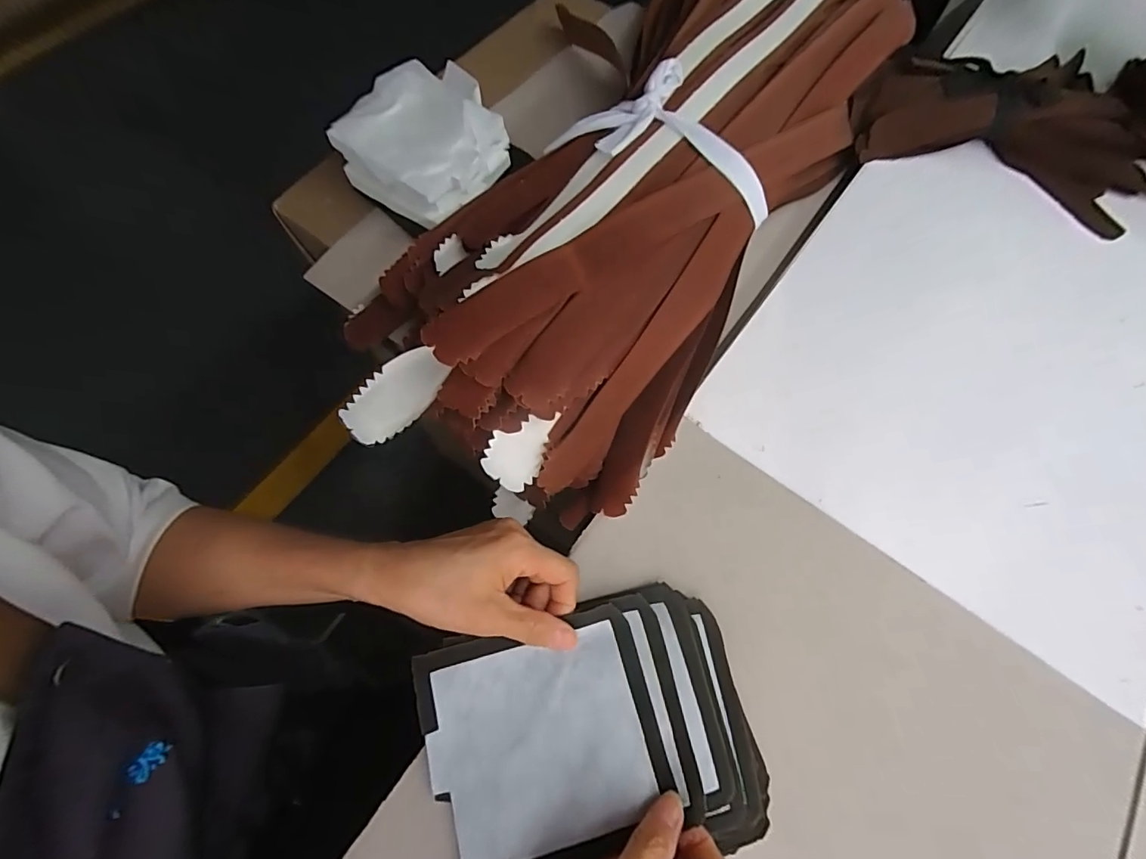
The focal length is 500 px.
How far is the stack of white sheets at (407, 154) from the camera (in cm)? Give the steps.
Endpoints: (349, 181), (479, 88)
Real size ≈ 15.1 cm
Size in the image = √((479 − 349)² + (181 − 88)²) = 160 px
Depth = focal length × real size / size in the image = 500 × 15.1 / 160 = 47.2 cm
